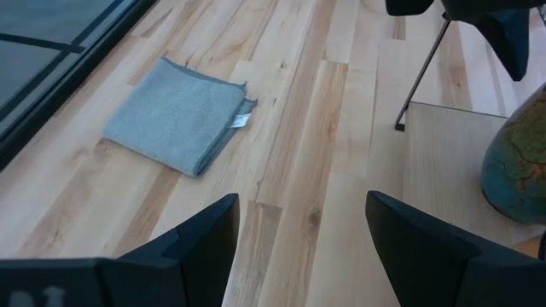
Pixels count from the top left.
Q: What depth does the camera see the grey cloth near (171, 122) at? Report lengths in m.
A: Roughly 0.367 m.
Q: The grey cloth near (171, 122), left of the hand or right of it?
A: From what I can see, left.
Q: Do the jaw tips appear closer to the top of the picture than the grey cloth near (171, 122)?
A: No.
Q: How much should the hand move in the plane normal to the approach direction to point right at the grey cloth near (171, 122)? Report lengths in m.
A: It's 0.149 m left and 0.027 m down.
